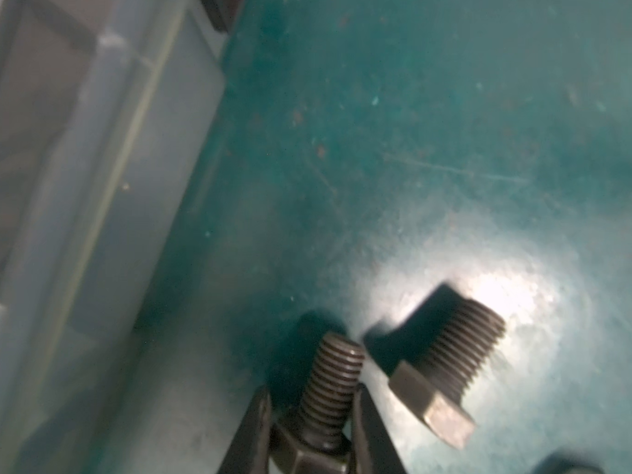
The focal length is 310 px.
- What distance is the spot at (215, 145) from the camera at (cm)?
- 8.5 cm.
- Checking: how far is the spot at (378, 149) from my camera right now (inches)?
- 3.4 in.
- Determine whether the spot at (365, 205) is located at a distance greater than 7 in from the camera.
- No.
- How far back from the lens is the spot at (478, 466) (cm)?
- 10.1 cm.
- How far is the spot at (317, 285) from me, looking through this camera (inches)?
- 3.6 in.
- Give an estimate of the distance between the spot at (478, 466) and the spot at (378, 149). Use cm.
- 9.9 cm.
